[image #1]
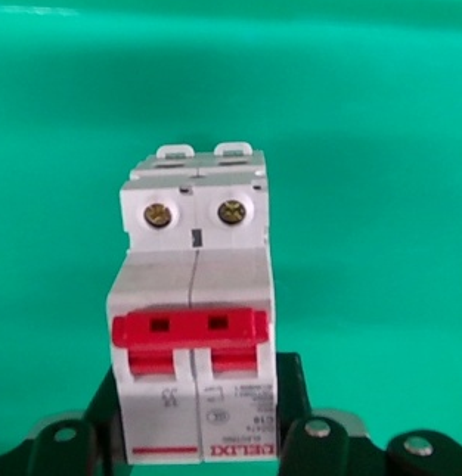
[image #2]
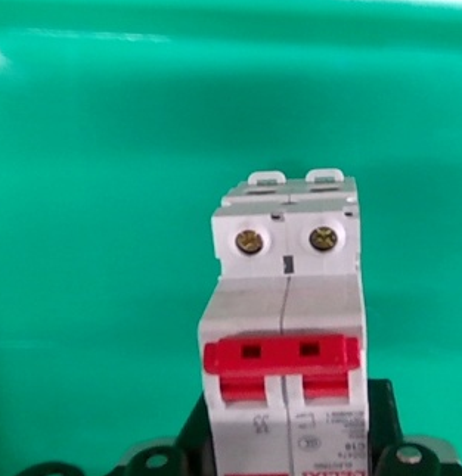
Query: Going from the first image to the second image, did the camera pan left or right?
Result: left
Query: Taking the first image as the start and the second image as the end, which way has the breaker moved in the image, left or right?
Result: right
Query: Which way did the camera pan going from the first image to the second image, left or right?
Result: left
